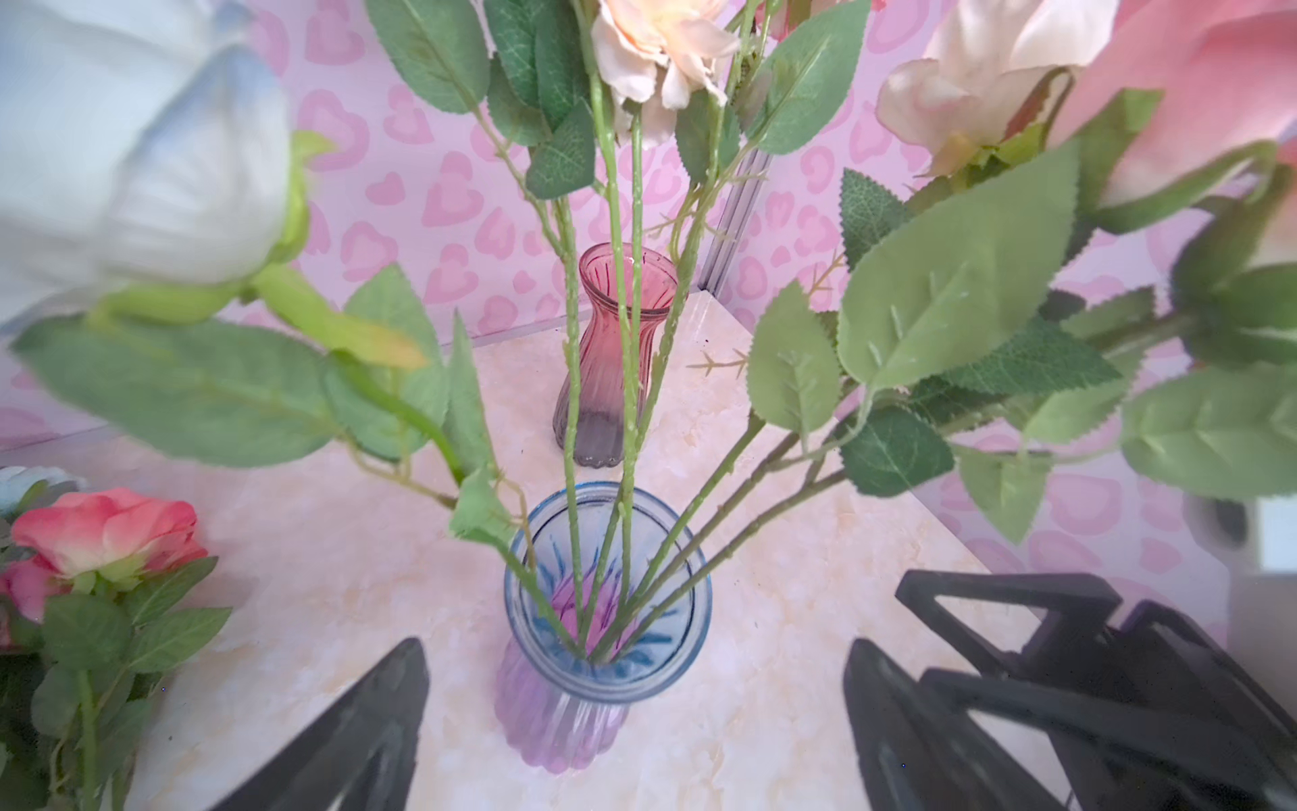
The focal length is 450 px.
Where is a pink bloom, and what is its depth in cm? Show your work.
Location: (105, 528)
Endpoints: (104, 492), (113, 578)
Size in the image = sqrt((113 - 104)**2 + (578 - 492)**2) = 86 px
Actual size ~ 5.5 cm
Distance from the camera = focal length * actual size / size in the image = 450 * 5.5 / 86 = 28.8 cm
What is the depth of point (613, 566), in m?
0.261
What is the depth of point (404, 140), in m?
0.442
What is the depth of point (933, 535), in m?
0.574
